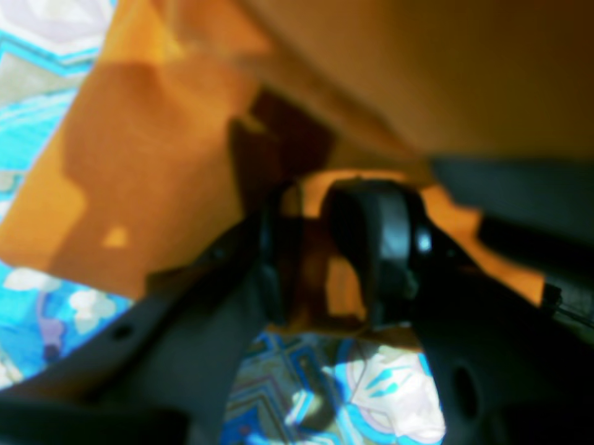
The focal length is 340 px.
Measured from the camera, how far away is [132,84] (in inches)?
3.69

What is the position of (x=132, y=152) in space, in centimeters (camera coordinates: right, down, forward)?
(-4.3, -1.9, 9.7)

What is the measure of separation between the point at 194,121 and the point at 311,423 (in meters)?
0.115

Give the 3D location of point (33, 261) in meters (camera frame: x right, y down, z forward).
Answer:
(-0.073, 0.011, 0.104)

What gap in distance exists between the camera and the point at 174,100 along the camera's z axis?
96mm

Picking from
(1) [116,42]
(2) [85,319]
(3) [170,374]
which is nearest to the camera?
(3) [170,374]

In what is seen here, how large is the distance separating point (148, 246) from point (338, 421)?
0.316 feet

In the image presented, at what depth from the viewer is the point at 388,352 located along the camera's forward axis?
0.424 feet

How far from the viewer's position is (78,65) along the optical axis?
3.78 inches

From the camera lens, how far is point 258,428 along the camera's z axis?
12.6 centimetres

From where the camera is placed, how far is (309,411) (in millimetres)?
127

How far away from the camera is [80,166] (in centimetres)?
9.8

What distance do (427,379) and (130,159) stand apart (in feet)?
0.448

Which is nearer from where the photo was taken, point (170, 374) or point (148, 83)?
point (170, 374)

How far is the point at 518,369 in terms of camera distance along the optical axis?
5.2cm

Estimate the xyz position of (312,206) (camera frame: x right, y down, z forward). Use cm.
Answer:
(0.5, -0.5, 10.6)

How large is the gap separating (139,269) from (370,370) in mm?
90

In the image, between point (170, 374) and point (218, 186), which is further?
point (218, 186)

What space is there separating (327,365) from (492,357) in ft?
0.249

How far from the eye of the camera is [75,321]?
112 mm

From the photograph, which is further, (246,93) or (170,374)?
(246,93)

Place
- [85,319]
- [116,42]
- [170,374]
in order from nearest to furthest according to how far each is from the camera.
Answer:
[170,374] → [116,42] → [85,319]

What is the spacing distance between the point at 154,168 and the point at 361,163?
0.059m
